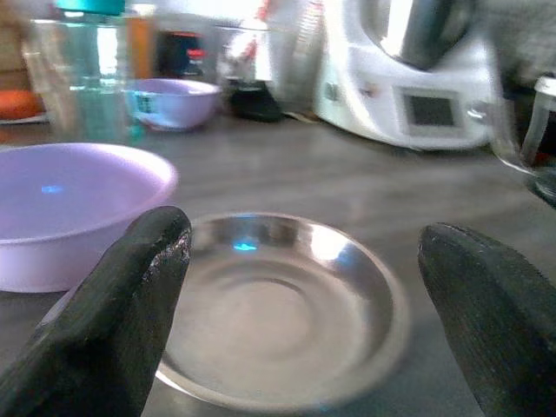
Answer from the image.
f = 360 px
### how far behind the steel bowl at (278, 307), depth-wise, is the point at (283, 249)?
1. 5.7 cm
2. 3.5 cm
3. 14.4 cm
4. 9.0 cm
2

### how far behind the point at (500, 247), depth-wise, is the point at (214, 267)?
1. 6.1 cm
2. 3.8 cm
3. 9.9 cm
4. 16.0 cm
4

### how far behind the point at (108, 95), depth-wise, is the point at (424, 77)?
1. 40.3 cm
2. 74.4 cm
3. 21.9 cm
3

